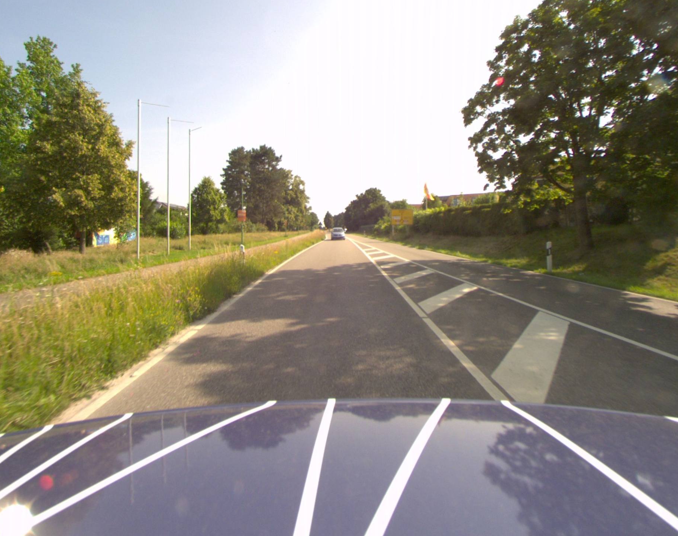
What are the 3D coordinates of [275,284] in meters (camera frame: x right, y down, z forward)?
(-1.95, 0.47, 10.46)

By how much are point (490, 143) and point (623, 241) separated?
6148 millimetres

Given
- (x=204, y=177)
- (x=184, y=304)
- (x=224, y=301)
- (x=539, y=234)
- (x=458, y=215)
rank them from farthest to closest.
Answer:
1. (x=204, y=177)
2. (x=458, y=215)
3. (x=539, y=234)
4. (x=224, y=301)
5. (x=184, y=304)

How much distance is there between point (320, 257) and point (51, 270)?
11661 millimetres

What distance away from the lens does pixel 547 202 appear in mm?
17724

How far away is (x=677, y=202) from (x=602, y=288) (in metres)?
5.44

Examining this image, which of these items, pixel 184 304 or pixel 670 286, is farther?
pixel 670 286

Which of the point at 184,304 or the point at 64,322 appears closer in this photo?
the point at 64,322

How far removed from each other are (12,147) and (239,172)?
52.5 meters

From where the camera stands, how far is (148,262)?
16.1 metres

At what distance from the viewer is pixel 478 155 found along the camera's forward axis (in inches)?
608

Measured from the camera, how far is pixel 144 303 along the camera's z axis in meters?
5.36

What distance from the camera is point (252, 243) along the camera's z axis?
101 ft

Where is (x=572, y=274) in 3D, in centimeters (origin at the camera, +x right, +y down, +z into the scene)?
(802, 18, 1192)

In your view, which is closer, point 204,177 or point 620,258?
point 620,258

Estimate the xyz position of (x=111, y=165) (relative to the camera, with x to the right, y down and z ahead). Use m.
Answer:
(-10.86, -4.88, 15.44)

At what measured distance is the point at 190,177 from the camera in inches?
826

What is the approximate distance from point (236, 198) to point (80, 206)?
56540 mm

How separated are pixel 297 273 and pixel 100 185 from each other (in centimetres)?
1110

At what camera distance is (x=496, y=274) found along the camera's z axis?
11.9m

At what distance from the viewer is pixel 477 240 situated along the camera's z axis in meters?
23.3

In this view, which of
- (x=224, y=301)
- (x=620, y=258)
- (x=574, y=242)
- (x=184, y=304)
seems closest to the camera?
(x=184, y=304)

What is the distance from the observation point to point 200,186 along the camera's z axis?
40.5 metres
